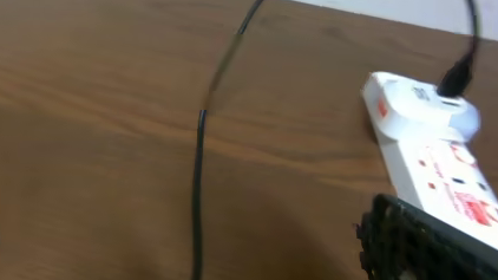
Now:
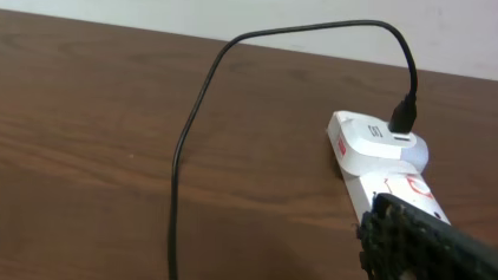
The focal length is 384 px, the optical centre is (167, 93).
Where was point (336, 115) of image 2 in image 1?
[375, 75]
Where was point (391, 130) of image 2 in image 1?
[439, 94]
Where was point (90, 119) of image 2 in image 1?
[111, 66]
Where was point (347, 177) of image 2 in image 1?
[383, 141]
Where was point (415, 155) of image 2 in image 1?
[465, 122]
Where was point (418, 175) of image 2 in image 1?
[464, 144]
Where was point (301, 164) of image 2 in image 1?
[333, 125]
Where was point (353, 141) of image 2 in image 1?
[396, 102]
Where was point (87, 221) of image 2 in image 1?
[107, 169]
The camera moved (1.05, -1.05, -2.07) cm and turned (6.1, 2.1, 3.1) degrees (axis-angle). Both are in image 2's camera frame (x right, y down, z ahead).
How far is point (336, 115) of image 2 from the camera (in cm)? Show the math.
Match in image 1: (375, 75)
Lens distortion: small
Corrected for the turn = (375, 75) rotated by (-6.1, -2.1, -3.1) degrees = (357, 105)
Shift in x = 357 − 336 = 21 px
Pixels from centre = 357 − 167 = 190 px
Depth = (focal length × move right − pixels from centre × move ahead) ÷ shift = (384 × 1.05 − 190 × (-2.07)) ÷ 21 = (403.2 − (-393.3)) ÷ 21 = 796.5 ÷ 21 = 37.9 cm
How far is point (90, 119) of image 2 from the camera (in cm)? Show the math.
Match in image 1: (111, 66)
Lens distortion: small
Corrected for the turn = (111, 66) rotated by (-6.1, -2.1, -3.1) degrees = (96, 110)
Shift in y = 110 − 119 = -9 px, too small to triangulate
Estimated depth ≈ 39.9 cm
